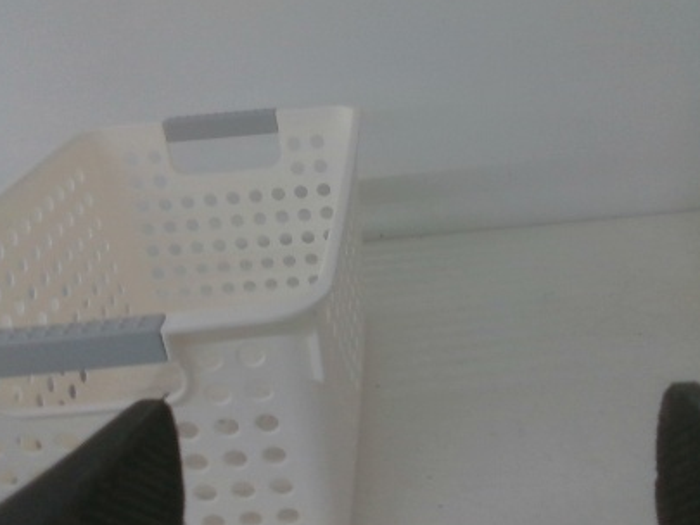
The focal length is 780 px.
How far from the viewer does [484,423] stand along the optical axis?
0.411m

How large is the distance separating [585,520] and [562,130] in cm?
34.4

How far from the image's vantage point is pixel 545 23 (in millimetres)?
562

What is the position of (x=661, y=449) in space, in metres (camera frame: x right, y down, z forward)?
(0.046, 0.028, 0.115)

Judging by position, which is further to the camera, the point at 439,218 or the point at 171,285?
the point at 439,218

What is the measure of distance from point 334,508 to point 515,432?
5.09 inches

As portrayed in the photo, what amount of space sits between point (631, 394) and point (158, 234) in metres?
0.313

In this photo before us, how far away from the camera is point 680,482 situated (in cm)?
10.7

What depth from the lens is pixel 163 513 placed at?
0.360ft

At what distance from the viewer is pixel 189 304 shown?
0.554m

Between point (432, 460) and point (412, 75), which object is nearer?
point (432, 460)

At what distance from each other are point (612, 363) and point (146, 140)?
31.3 centimetres

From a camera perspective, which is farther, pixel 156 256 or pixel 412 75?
pixel 412 75

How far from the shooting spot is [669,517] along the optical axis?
0.368 ft

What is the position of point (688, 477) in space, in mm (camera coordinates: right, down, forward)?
(46, 29, 104)

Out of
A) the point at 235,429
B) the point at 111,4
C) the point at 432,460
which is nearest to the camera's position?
the point at 235,429

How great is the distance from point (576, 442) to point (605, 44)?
32.0 cm

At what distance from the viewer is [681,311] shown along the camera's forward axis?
18.77 inches

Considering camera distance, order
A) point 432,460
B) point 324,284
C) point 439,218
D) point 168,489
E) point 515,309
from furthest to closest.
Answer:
point 439,218 → point 515,309 → point 432,460 → point 324,284 → point 168,489

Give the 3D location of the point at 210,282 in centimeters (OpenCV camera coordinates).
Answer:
(-9.5, 1.4, 54.3)

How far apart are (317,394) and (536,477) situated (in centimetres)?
15.3

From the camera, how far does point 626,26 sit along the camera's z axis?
1.843 ft

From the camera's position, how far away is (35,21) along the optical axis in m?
0.573
